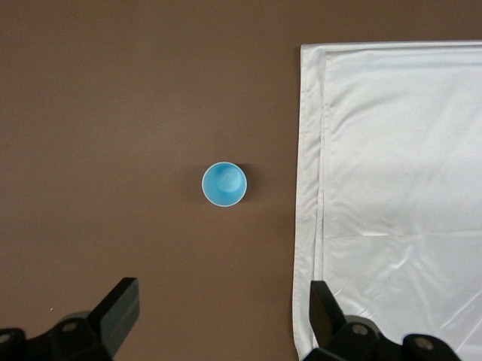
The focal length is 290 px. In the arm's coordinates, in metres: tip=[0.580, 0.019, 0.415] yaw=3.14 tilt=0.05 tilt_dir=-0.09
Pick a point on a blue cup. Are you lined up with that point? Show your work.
Blue cup: pixel (224, 183)
Going straight down, the gripper lands at: (249, 197)
Error right in the image: about -0.047 m
Error up in the image: about 0.028 m
Image right, in the arm's axes = (cos(yaw), sin(yaw)) = (cos(3.14), sin(3.14)) = (-1.000, 0.002)
Image up, in the arm's axes = (-sin(yaw), cos(yaw)) = (-0.002, -1.000)
Move = error right * image right + error up * image up = -0.047 * (-1.000, 0.002) + 0.028 * (-0.002, -1.000) = (0.047, -0.028) m
Goal = tip + move = (0.580, 0.019) + (0.047, -0.028) = (0.627, -0.009) m
Length of the move = sqrt(0.047^2 + (-0.028)^2) = 0.055 m
Lined up (within 0.02 m)? 0.055 >= 0.02, so no
